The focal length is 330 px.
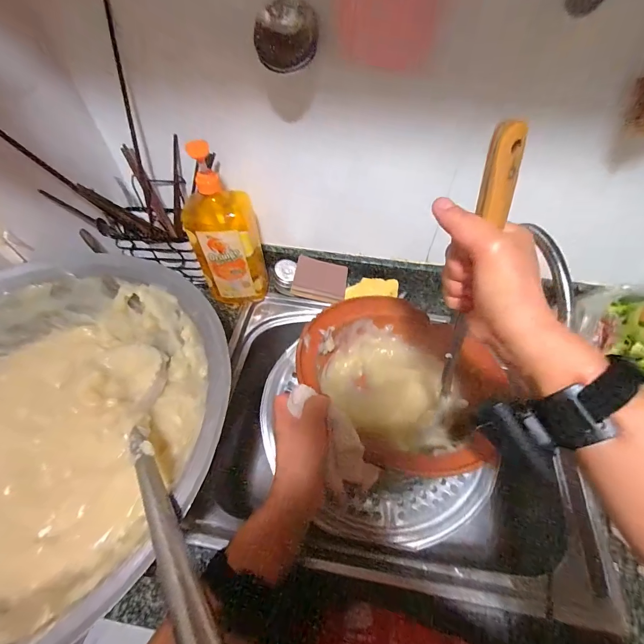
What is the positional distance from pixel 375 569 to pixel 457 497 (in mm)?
134

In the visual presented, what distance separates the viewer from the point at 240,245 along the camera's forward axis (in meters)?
0.541

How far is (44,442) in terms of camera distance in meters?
0.392

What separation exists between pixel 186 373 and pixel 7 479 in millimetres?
209

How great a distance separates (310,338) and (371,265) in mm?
286

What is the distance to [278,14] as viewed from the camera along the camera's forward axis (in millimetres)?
359

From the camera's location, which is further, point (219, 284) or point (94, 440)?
point (219, 284)

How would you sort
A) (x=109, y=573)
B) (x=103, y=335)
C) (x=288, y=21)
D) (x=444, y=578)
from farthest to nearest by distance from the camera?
(x=103, y=335) → (x=444, y=578) → (x=288, y=21) → (x=109, y=573)

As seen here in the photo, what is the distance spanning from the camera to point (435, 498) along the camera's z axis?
16.77 inches

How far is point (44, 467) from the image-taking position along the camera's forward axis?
37.6 cm

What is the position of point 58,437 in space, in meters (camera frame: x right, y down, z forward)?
(-0.315, 0.138, 0.396)

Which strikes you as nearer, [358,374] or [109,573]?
[109,573]

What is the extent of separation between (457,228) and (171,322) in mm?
374

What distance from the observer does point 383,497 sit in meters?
0.425

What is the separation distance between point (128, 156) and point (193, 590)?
602 millimetres

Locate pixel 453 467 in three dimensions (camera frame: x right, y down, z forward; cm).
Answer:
(13.6, 15.1, 34.3)

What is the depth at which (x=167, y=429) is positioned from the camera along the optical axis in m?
0.419

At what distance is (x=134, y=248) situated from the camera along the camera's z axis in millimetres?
580

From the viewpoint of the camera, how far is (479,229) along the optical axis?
232 mm

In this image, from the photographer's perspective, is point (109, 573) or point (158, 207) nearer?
point (109, 573)

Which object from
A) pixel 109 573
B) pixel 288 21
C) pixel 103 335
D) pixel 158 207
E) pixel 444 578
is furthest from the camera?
pixel 158 207

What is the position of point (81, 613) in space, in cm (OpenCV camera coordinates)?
(-18.2, 22.1, 25.1)

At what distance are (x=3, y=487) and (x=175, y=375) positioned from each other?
0.668ft
